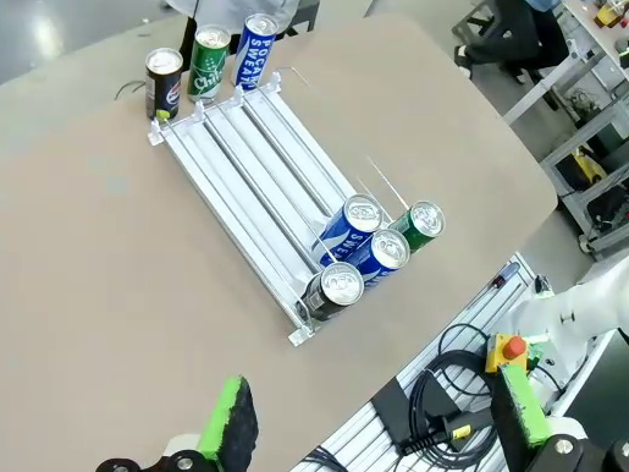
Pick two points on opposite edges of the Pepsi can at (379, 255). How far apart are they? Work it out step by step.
Real span ≈ 4.8 cm
Endpoints: (368, 239), (391, 272)
Span in the image = √((391 - 368)² + (272 - 239)²) = 40 px
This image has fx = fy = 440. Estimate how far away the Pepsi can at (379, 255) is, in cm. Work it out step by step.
Distance from the camera = focal length · real span / span in the image = 440 · 4.8 / 40 = 52.8 cm
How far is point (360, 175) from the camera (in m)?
0.729
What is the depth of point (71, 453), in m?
0.434
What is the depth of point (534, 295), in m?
0.968
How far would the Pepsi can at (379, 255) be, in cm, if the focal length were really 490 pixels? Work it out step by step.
Distance from the camera = focal length · real span / span in the image = 490 · 4.8 / 40 = 58.8 cm
